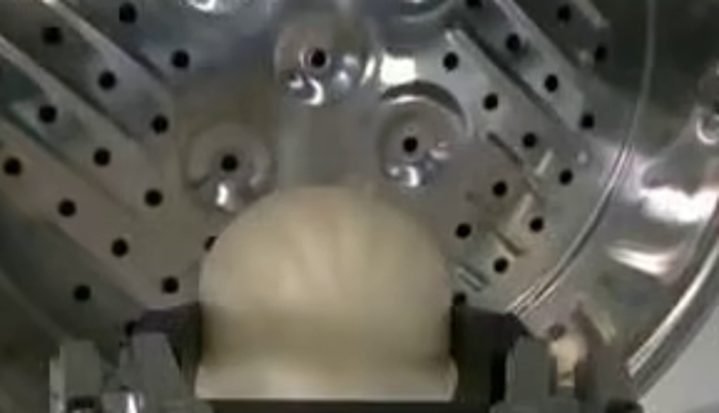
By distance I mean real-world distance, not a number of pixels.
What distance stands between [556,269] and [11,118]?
22.1 centimetres

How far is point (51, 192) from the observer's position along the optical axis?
0.917 feet

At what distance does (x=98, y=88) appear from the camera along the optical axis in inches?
10.81

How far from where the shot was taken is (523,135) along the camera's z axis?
1.087ft

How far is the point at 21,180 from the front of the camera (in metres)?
0.274

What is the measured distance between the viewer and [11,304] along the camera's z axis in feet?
0.885

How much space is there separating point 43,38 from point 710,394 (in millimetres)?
525

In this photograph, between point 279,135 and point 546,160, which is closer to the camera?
point 279,135

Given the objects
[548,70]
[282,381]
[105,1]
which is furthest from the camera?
[548,70]

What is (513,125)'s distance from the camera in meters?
0.329

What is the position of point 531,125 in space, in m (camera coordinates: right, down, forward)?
(0.068, -0.033, 0.331)

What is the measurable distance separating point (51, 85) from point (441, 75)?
0.473 ft

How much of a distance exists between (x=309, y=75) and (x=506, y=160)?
0.089m

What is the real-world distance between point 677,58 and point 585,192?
0.064 meters

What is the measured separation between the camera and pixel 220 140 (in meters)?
0.294

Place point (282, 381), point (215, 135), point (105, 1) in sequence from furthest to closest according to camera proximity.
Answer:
point (215, 135), point (105, 1), point (282, 381)

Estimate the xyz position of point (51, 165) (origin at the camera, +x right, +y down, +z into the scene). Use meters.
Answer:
(-0.108, -0.014, 0.277)

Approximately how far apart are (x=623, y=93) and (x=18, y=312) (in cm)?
24.7

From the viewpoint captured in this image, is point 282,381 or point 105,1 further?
point 105,1

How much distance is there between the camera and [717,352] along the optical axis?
59.8 centimetres

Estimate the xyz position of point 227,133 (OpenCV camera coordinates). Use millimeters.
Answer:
(-49, -27, 295)

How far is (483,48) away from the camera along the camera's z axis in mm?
315

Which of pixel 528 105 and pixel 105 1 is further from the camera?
pixel 528 105
